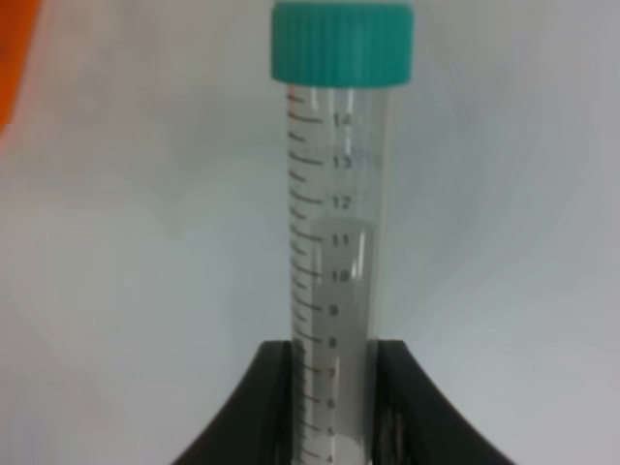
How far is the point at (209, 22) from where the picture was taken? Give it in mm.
~308 millimetres
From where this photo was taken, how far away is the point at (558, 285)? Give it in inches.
~12.8 inches
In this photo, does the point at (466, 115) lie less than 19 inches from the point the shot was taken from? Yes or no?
yes
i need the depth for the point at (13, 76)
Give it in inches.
~11.8 inches
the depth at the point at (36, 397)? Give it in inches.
~12.6 inches
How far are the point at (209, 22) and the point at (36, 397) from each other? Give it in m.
~0.219 metres
